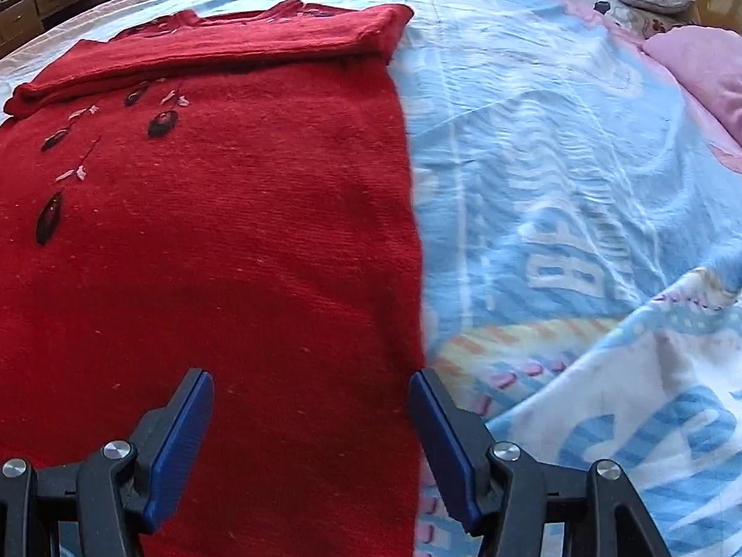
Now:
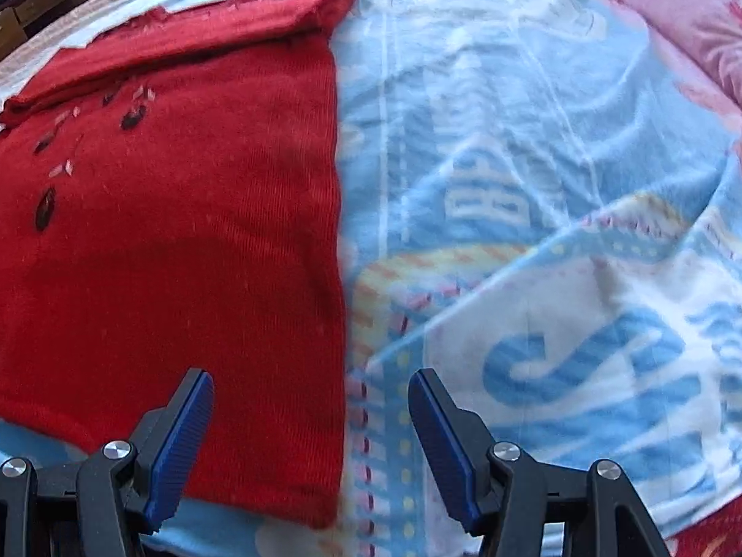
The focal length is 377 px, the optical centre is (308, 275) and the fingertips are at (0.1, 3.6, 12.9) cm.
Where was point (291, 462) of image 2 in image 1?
out of view
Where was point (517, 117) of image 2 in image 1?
[586, 176]
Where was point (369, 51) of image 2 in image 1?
[430, 84]
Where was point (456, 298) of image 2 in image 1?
[542, 380]
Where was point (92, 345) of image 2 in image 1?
[100, 396]
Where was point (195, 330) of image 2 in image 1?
[237, 396]
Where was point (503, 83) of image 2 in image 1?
[569, 137]
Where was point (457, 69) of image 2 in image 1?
[522, 116]
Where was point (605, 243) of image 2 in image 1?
[666, 317]
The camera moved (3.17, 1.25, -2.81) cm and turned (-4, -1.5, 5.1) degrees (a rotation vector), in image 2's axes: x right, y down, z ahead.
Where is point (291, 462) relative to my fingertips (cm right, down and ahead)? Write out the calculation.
Same point in image 1: out of view, so can't triangulate
Estimated depth ≈ 12.8 cm
Right of the camera ≈ -0.6 cm
Down from the camera ≈ 6.9 cm
From the fingertips = (right, down, depth) − fingertips = (-0.6, 6.9, 12.8) − (0.1, 3.6, 12.9) = (-0.7, 3.3, -0.1) cm
Would the fingertips close on that exact spot? no
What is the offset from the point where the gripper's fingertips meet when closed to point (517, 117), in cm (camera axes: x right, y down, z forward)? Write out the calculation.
Same point in image 1: (586, 176)
Lens distortion: too large to triangulate
Estimated depth ≈ 18.6 cm
Right of the camera ≈ 12.5 cm
Down from the camera ≈ -9.5 cm
From the fingertips = (right, down, depth) − fingertips = (12.5, -9.5, 18.6) − (0.1, 3.6, 12.9) = (12.4, -13.1, 5.7) cm
Would the fingertips close on that exact spot? no
